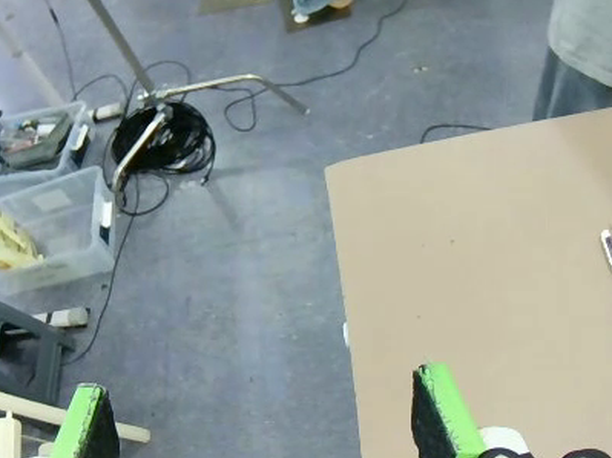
Estimate how far from the lens the table located at (514, 323) is.
About 1.8 feet

Find the depth of pixel (497, 383).
About 1.7 feet

What is the distance between the camera and pixel (424, 68)?
About 6.4 feet

What's the depth of pixel (143, 285) in this frame?
About 5.7 feet

Find the distance between pixel (319, 164) and the camera.
About 6.0 feet

